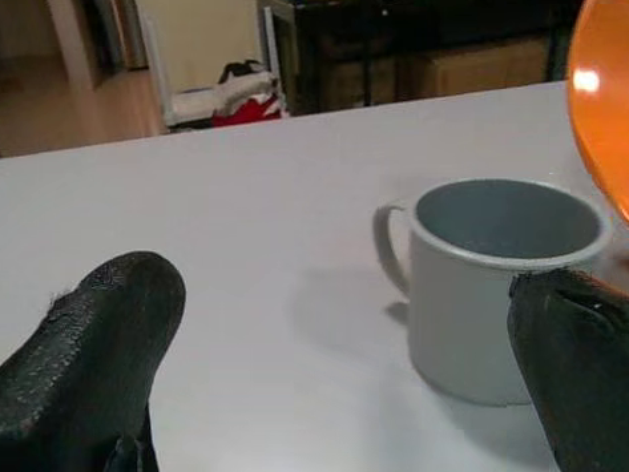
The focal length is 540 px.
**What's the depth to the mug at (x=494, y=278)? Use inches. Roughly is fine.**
8 in

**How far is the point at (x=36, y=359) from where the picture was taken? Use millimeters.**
64 mm

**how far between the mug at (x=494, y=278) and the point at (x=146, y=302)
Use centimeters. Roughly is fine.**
15 cm

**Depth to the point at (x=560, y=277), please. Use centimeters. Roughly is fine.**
9 cm

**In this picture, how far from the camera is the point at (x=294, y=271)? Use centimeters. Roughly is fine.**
34 cm

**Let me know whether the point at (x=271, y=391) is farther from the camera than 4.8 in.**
Yep

